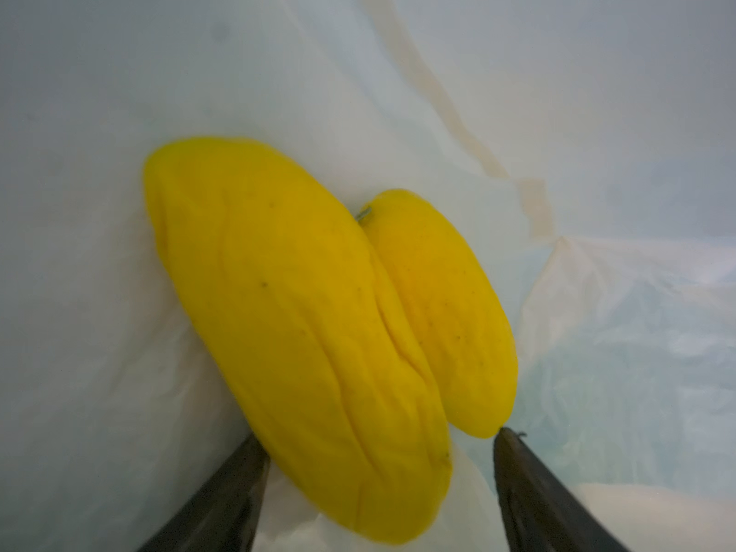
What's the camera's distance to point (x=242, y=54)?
Its depth is about 10.3 centimeters.
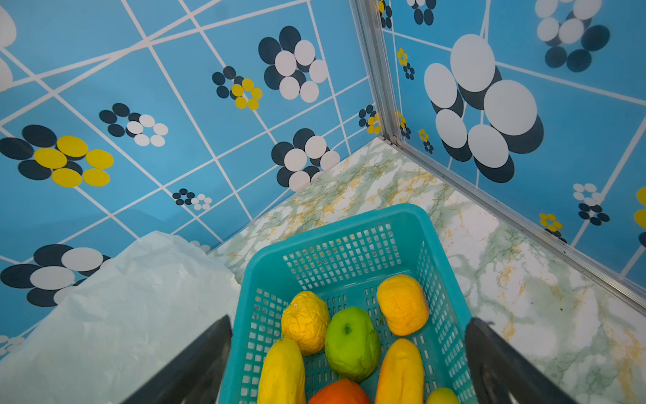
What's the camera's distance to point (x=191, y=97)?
Its depth is about 43.6 centimeters.
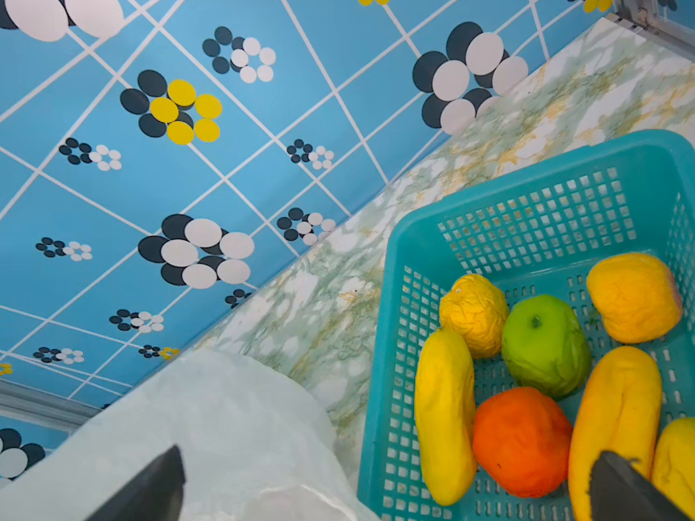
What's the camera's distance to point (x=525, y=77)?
Its depth is about 58.2 centimeters.
